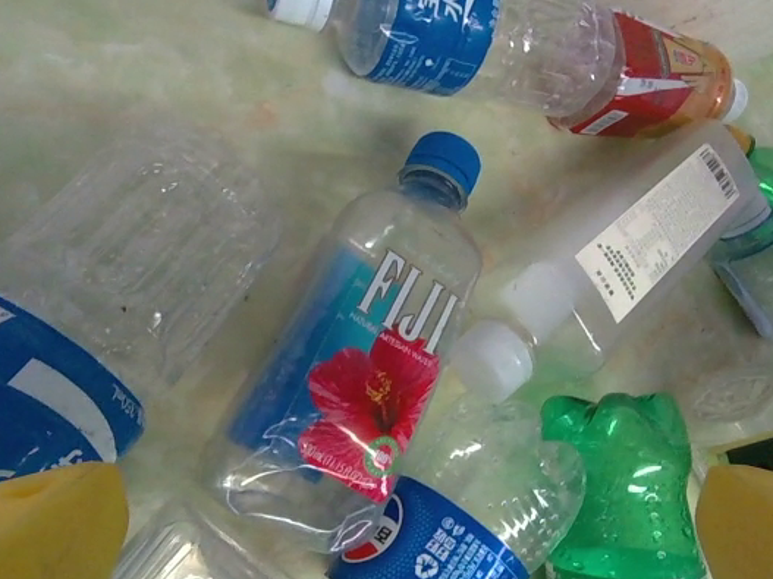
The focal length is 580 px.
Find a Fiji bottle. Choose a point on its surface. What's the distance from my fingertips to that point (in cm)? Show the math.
Where the fingertips would meet: at (409, 458), depth ≈ 9.5 cm
Fiji bottle: at (304, 458), depth ≈ 17.2 cm
Forward = object depth - fingertip depth = 17.2 - 9.5 = 7.7 cm
Right of the fingertips ≈ -3.1 cm
Down from the fingertips ≈ 2.4 cm
Total distance = √(forward² + right² + down²) = √(7.7² + (-3.1)² + 2.4²) = 8.6 cm
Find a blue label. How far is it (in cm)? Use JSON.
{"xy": [430, 572], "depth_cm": 17.4}
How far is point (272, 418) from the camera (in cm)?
16.8
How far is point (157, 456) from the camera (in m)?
0.196
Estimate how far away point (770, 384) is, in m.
0.315
